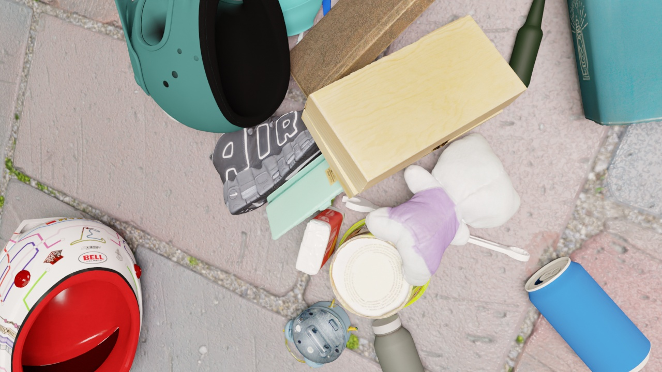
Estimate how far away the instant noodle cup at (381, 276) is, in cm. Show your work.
Endpoints: (344, 234), (412, 303)
Physical span ~ 14.1 cm
Apparent span = sqrt((412 - 344)**2 + (303 - 234)**2) = 97 px
Focal length ~ 470 px
Distance from the camera = focal length * physical span / apparent span = 470 * 14.1 / 97 = 68.3 cm
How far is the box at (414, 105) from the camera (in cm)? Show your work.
Endpoints: (322, 152), (498, 51)
Physical span ~ 25.4 cm
Apparent span = sqrt((498 - 322)**2 + (152 - 51)**2) = 203 px
Distance from the camera = focal length * physical span / apparent span = 470 * 25.4 / 203 = 58.8 cm
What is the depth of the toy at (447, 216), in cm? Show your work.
Endpoints: (375, 237), (491, 148)
Physical span ~ 19.0 cm
Apparent span = sqrt((491 - 375)**2 + (237 - 148)**2) = 146 px
Distance from the camera = focal length * physical span / apparent span = 470 * 19.0 / 146 = 61.2 cm
